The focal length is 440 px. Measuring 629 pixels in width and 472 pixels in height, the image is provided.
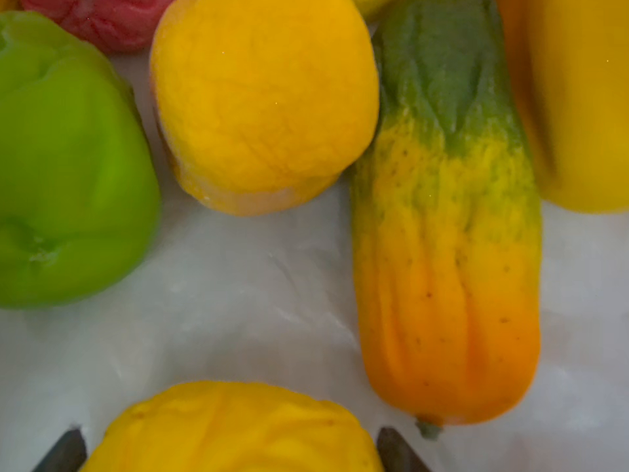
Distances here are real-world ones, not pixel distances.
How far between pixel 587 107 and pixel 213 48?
0.321 feet

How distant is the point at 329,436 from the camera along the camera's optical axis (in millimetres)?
79

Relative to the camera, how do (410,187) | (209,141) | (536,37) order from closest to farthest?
1. (209,141)
2. (410,187)
3. (536,37)

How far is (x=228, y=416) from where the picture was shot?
0.251ft

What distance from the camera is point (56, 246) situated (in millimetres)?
100

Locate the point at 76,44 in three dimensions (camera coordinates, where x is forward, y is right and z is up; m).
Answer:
(0.107, -0.065, 0.049)

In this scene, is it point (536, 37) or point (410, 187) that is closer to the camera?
point (410, 187)

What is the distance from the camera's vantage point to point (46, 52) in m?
0.10

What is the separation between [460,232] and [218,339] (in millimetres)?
75

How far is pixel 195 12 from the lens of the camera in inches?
3.92

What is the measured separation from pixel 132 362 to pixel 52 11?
0.12m

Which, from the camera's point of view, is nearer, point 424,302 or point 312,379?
point 424,302

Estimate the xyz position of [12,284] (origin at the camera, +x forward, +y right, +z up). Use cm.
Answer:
(9.8, -7.5, -1.1)

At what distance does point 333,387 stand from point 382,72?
8.8cm

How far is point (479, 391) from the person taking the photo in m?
0.12

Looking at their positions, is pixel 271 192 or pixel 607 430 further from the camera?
pixel 607 430

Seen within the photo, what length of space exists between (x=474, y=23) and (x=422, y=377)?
9.8 cm

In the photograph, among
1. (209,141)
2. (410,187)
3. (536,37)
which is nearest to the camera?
(209,141)

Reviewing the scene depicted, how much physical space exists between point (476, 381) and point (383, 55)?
86mm

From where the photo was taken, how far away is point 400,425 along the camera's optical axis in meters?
0.14

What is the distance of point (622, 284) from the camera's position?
16.1cm

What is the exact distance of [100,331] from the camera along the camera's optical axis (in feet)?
0.43

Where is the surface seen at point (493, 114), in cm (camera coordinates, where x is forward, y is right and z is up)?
(12.7, 4.6, 3.1)
